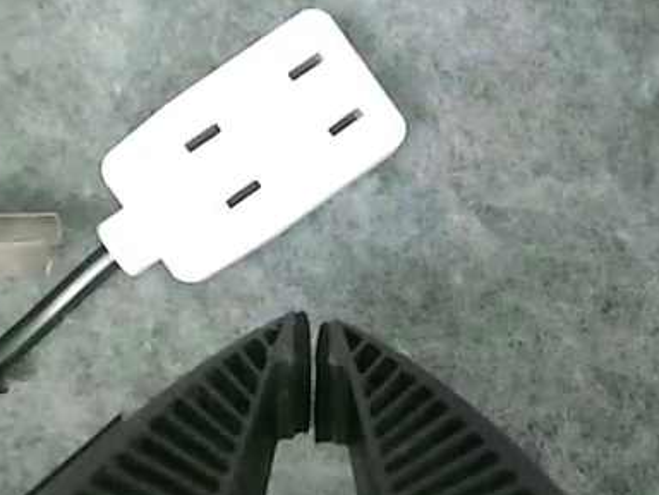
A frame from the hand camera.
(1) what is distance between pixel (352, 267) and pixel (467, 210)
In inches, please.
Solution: 1.1 inches
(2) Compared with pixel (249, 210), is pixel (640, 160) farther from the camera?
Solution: Yes
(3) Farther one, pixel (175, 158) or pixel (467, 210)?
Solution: Pixel (467, 210)
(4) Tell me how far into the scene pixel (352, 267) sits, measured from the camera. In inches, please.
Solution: 6.2 inches
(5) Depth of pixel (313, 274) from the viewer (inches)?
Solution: 6.2 inches
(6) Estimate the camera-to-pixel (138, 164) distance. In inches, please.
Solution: 5.5 inches
